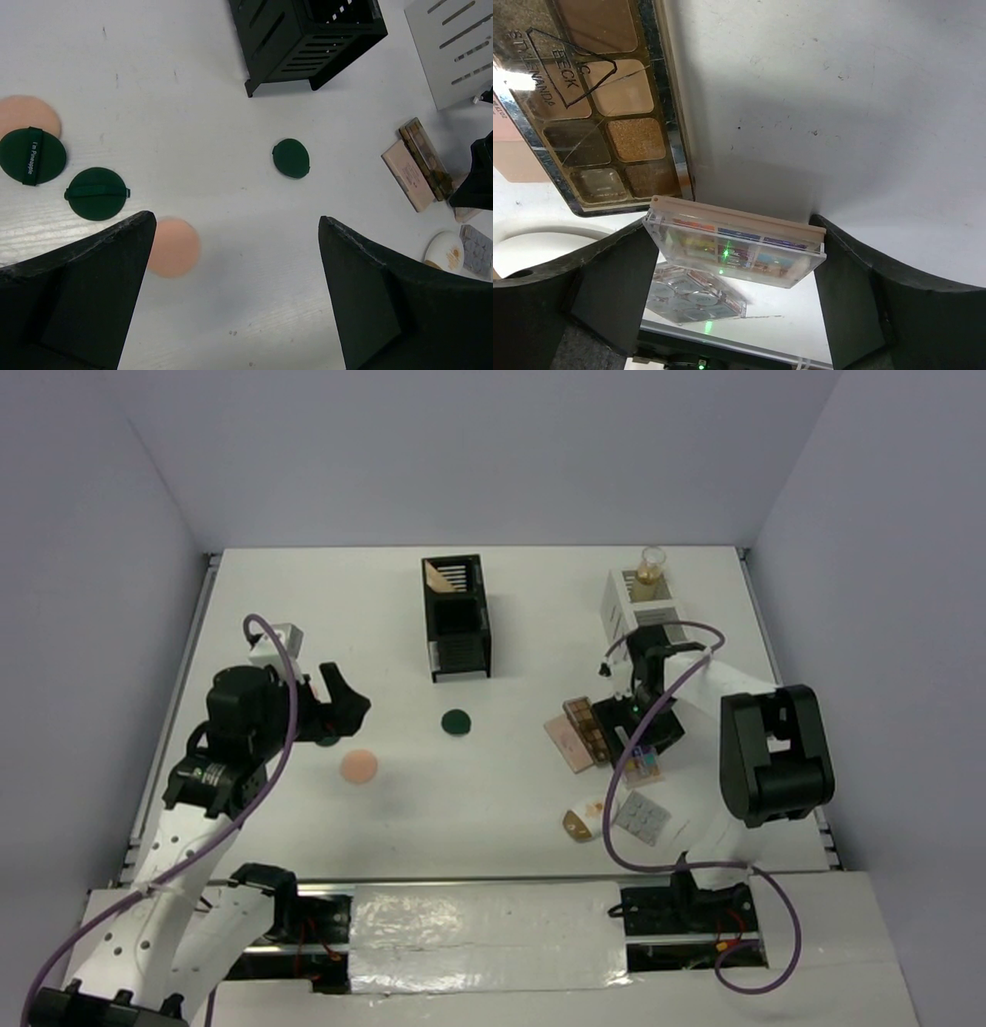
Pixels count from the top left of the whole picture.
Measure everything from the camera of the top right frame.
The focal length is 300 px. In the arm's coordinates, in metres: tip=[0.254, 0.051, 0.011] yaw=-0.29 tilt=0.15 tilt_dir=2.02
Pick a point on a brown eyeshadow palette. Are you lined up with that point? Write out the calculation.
Brown eyeshadow palette: pixel (609, 116)
Spot straight below the gripper: (734, 221)
Gap right in the picture ~ -0.037 m
Gap up in the picture ~ 0.064 m
Picture right, in the arm's axes = (cos(yaw), sin(yaw)) = (cos(-0.29), sin(-0.29)) = (0.958, -0.286)
Picture up, in the arm's axes = (-sin(yaw), cos(yaw)) = (0.286, 0.958)
Move = gap right * picture right + gap up * picture up = -0.037 * (0.958, -0.286) + 0.064 * (0.286, 0.958) = (-0.017, 0.072) m
New position = tip + move = (0.254, 0.051) + (-0.017, 0.072) = (0.237, 0.123) m
Distance to move = sqrt((-0.017)**2 + 0.072**2) = 0.074 m
Lined up (within 0.02 m)? 0.074 >= 0.02, so no
